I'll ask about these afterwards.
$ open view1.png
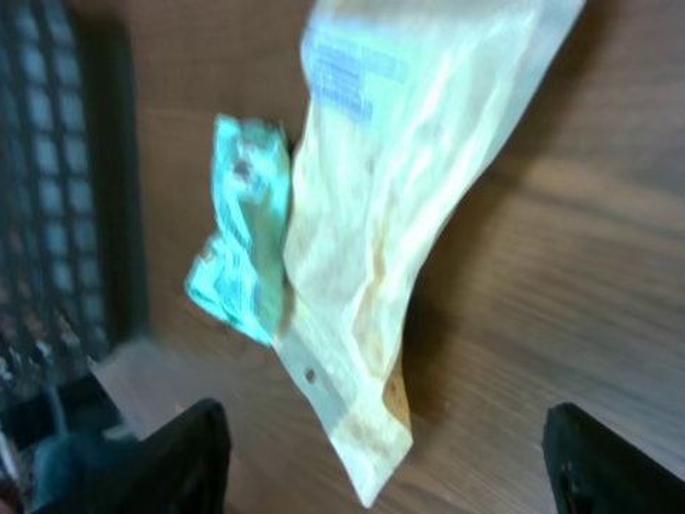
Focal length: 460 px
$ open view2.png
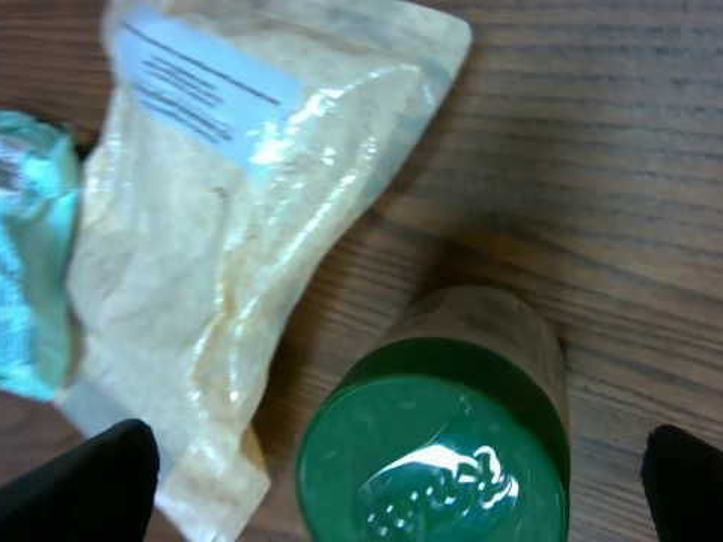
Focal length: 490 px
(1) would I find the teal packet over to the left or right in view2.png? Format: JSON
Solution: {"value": "left"}
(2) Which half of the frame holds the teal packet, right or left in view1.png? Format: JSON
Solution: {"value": "left"}
